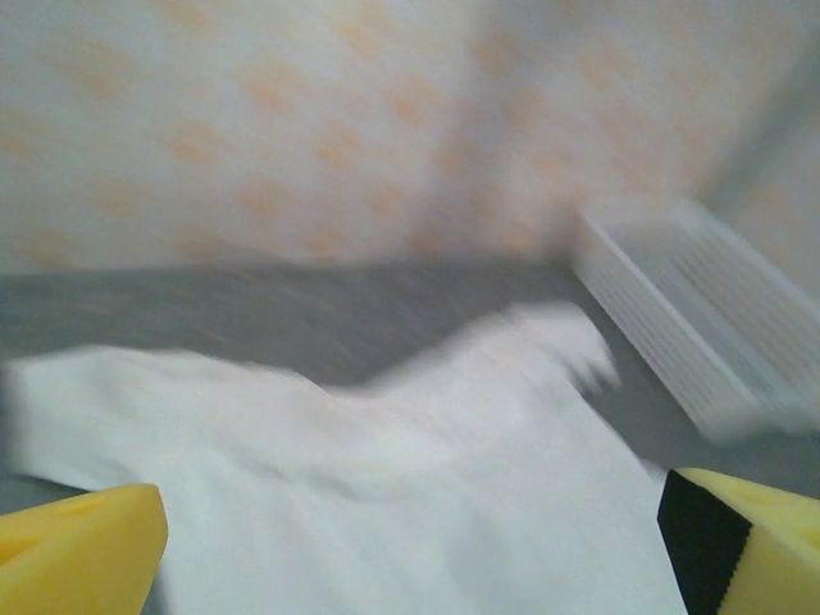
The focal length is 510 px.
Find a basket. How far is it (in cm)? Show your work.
Pixel: (724, 329)
Edge pixels: (627, 201), (807, 431)
Size in the image = sqrt((807 - 627)^2 + (431 - 201)^2) = 292 px
True size ≈ 38.6 cm
Depth = focal length * true size / size in the image = 510 * 38.6 / 292 = 67.4 cm
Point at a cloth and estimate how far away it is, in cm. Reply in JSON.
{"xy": [459, 483], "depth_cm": 47.8}
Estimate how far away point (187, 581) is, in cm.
36.8
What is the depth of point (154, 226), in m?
0.527
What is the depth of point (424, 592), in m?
0.404
